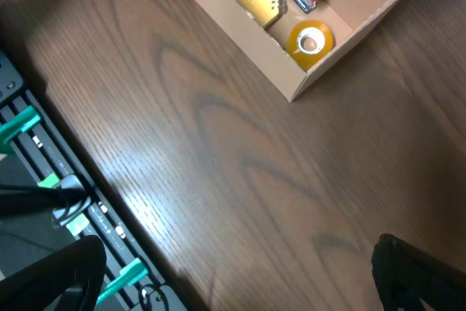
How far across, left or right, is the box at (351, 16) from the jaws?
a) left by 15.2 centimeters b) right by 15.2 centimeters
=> b
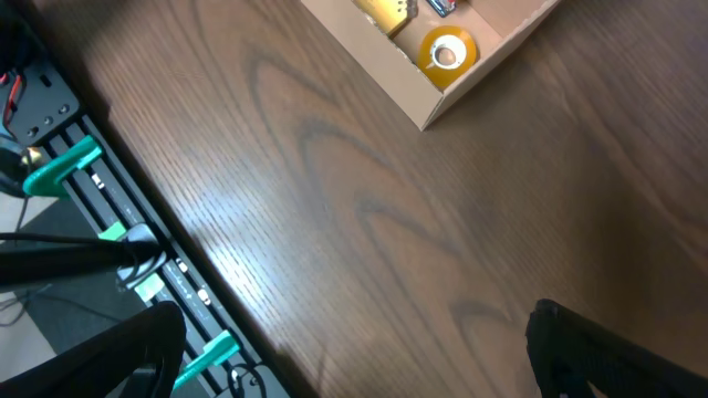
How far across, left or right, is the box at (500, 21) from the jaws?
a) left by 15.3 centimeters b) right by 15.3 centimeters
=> b
